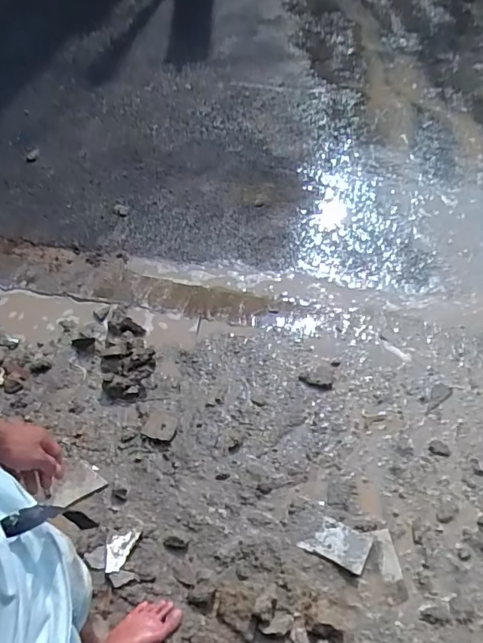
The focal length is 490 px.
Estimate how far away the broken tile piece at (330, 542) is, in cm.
131.1
